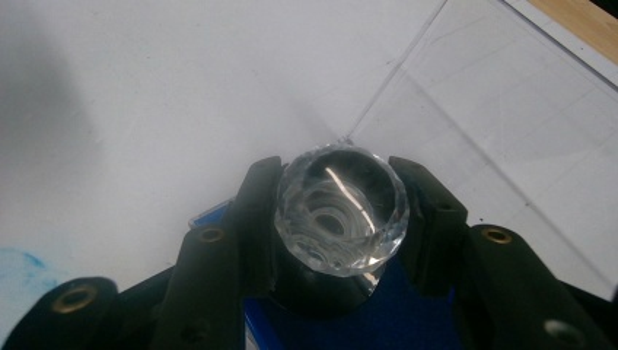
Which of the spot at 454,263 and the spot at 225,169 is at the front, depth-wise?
spot at 454,263
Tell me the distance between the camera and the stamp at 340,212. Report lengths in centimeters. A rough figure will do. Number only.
9
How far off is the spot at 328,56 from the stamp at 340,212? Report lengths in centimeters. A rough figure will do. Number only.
15
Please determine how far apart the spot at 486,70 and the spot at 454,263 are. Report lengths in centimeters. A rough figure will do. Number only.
19
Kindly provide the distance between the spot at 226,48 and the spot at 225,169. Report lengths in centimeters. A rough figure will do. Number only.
9
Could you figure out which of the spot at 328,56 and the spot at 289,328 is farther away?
spot at 328,56
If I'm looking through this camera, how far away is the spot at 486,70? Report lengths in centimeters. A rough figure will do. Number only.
22
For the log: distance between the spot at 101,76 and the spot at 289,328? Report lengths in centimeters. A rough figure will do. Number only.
18
